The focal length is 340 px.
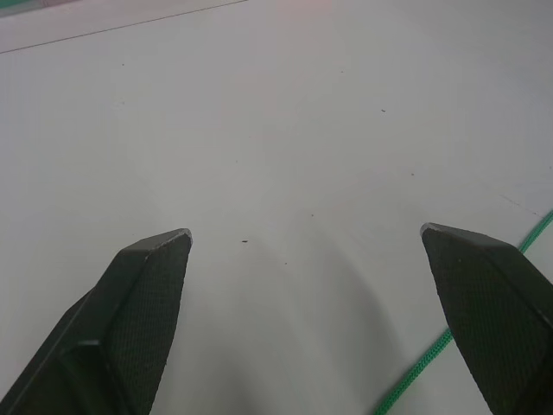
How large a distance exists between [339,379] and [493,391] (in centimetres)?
5.9

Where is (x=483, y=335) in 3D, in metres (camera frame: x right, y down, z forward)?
(0.044, 0.027, 0.071)

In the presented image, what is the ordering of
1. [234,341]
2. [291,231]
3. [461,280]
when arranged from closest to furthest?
[461,280], [234,341], [291,231]

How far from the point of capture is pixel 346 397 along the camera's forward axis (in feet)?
0.378

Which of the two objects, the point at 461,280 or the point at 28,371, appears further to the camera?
the point at 461,280

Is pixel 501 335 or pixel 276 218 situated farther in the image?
pixel 276 218

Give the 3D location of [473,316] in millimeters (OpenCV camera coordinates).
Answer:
(44, 24, 75)

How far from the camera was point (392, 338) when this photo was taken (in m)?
0.126

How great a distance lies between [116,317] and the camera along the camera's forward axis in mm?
58

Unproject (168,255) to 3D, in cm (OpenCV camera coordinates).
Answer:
(-2.6, 1.2, 8.2)

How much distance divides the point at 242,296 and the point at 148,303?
0.226 feet

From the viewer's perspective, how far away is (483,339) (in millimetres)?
71

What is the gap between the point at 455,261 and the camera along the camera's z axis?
82mm

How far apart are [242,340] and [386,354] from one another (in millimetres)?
53

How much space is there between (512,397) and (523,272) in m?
0.023

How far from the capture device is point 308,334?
12.7cm

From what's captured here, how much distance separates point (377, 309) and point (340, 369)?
2.7cm

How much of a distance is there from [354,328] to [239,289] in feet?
0.154

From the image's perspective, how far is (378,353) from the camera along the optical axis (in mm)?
123

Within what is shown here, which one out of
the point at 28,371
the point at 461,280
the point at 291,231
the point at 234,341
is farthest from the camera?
the point at 291,231

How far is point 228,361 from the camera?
0.119 metres

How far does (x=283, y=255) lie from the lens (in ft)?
0.482

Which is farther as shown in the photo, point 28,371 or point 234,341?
point 234,341
